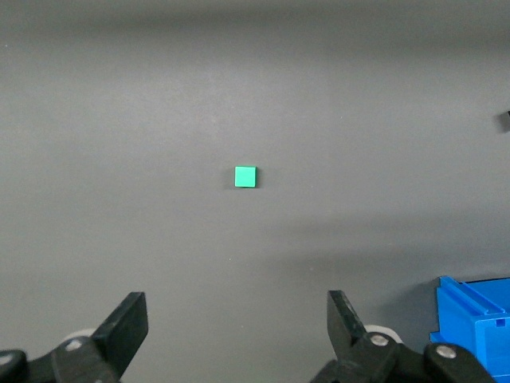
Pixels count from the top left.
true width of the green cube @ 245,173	3.7 cm.
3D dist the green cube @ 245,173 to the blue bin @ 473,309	42.8 cm.
